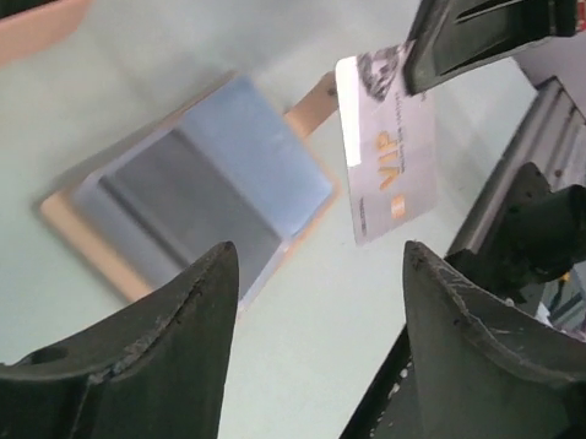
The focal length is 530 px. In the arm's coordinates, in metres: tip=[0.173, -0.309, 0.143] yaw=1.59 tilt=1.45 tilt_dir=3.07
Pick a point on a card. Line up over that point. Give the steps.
Card: pixel (385, 115)
Where the gripper would land: (145, 350)
Offset right in the picture ≈ 0.050 m
Offset up in the picture ≈ 0.087 m
Picture right, in the arm's axes = (cos(yaw), sin(yaw)) = (cos(1.59), sin(1.59)) = (-0.019, 1.000)
Picture up, in the arm's axes = (-sin(yaw), cos(yaw)) = (-1.000, -0.019)
Move = offset right × picture right + offset up × picture up = 0.050 × (-0.019, 1.000) + 0.087 × (-1.000, -0.019) = (-0.088, 0.048) m
Goal = tip + move = (0.173, -0.309) + (-0.088, 0.048) = (0.085, -0.261) m
Length of the move = √((-0.088)² + 0.048²) = 0.100 m
Already lined up (within 0.02 m)? 0.100 ≥ 0.02, so no
